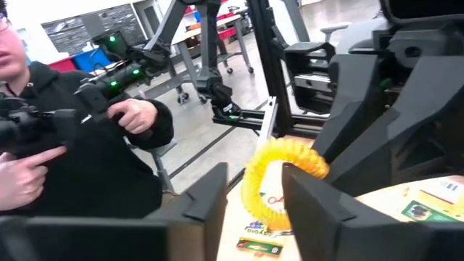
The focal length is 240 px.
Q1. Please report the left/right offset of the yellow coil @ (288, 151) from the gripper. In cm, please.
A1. 1.4 centimeters to the right

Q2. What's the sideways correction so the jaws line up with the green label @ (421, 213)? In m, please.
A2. 0.244 meters to the right

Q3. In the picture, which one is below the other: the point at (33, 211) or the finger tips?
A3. the point at (33, 211)

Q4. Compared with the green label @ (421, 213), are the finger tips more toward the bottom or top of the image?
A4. top

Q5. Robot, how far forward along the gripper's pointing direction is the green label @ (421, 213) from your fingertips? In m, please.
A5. 0.160 meters

